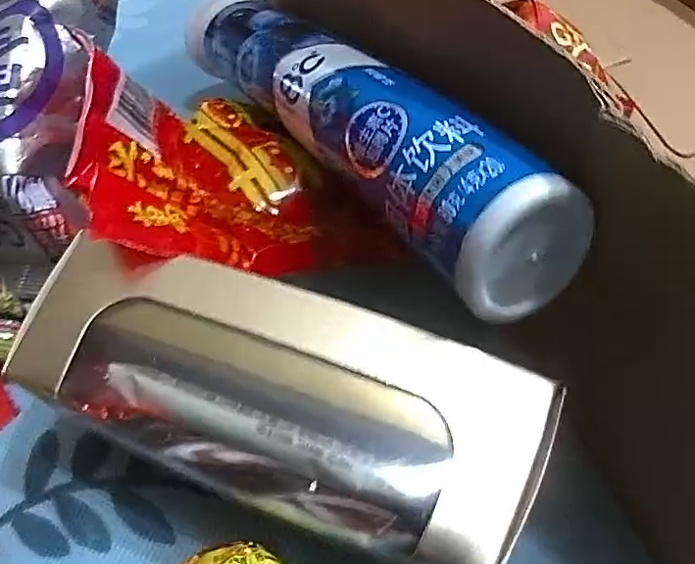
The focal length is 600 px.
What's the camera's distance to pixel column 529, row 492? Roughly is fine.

3 in.

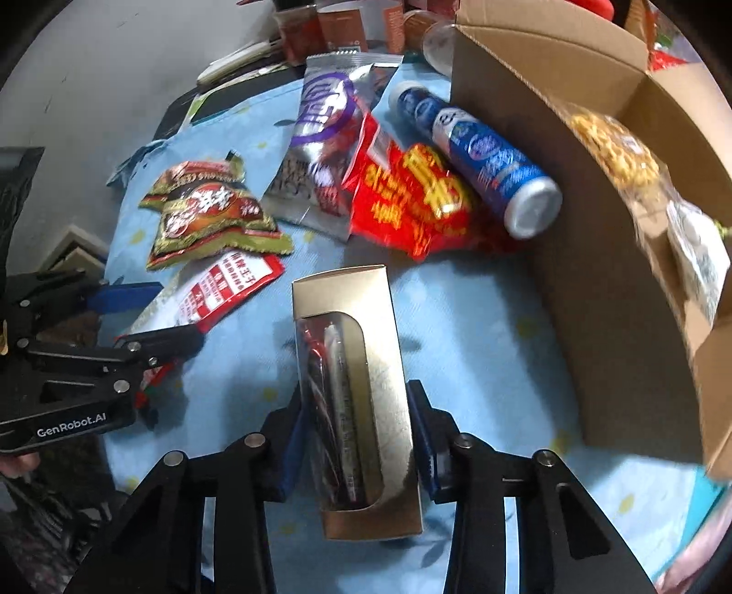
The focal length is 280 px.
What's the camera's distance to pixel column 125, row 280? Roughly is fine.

7 in.

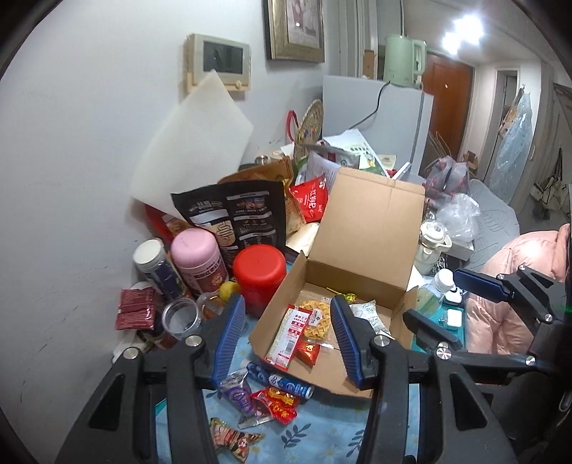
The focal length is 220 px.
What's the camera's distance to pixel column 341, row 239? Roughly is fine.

18 in.

